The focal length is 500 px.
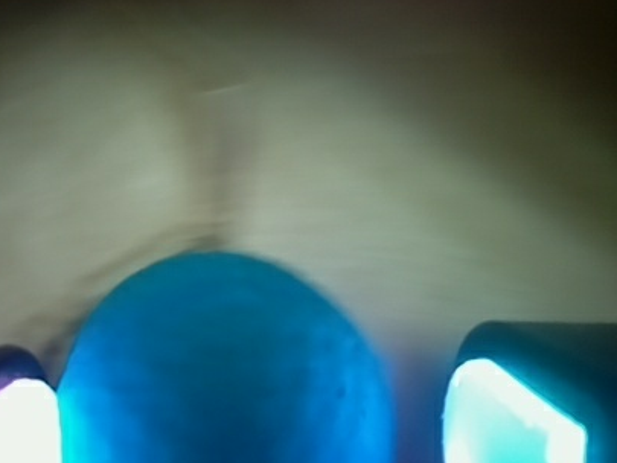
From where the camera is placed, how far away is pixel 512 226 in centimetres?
10.3

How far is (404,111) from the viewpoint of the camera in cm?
10.2

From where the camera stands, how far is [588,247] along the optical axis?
0.338 feet

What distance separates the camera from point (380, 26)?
9.8cm

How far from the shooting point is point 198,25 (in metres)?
0.10

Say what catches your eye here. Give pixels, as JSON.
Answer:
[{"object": "blue ball", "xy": [226, 405]}]

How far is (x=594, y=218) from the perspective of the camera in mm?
103

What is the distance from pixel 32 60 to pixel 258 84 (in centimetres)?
4.6

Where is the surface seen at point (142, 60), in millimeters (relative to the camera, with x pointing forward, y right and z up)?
(95, -33, 34)

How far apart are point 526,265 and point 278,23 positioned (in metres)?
0.07

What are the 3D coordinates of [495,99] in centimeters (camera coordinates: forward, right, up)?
(10.1, 3.7, 2.6)

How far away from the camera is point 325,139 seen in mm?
101

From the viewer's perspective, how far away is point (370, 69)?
100 mm

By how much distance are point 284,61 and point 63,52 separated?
4.5 cm
